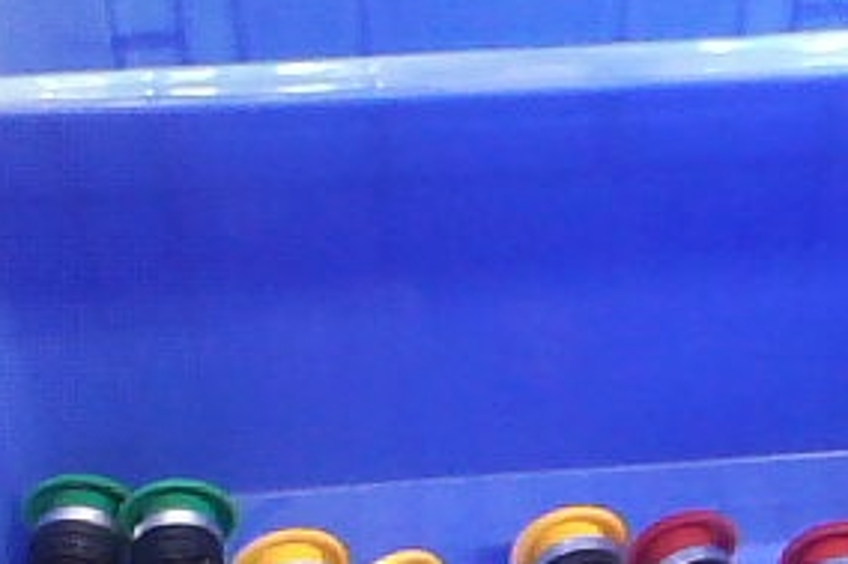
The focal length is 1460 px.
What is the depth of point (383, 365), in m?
0.494
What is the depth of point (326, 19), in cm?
74.2
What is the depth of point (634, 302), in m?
0.490
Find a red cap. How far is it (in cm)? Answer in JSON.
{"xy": [691, 526], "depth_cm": 47.4}
